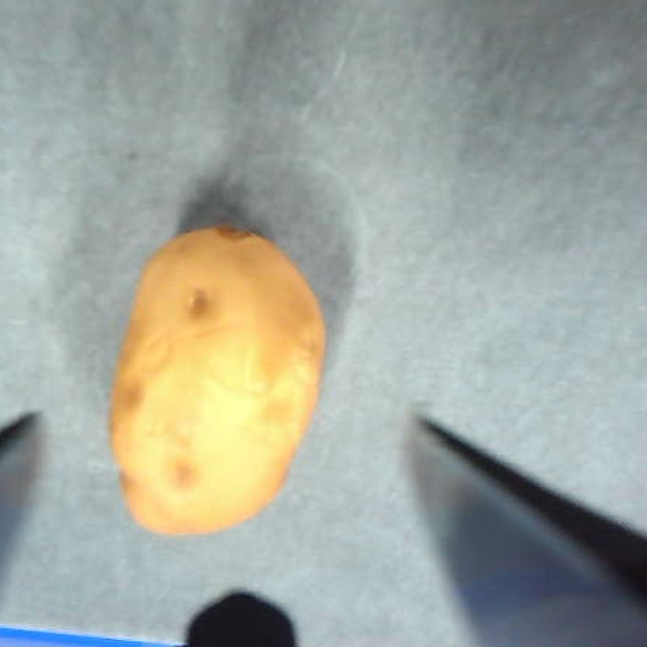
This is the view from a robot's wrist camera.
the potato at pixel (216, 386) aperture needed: 0.056 m
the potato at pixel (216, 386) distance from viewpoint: 0.164 m
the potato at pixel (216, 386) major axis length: 0.086 m
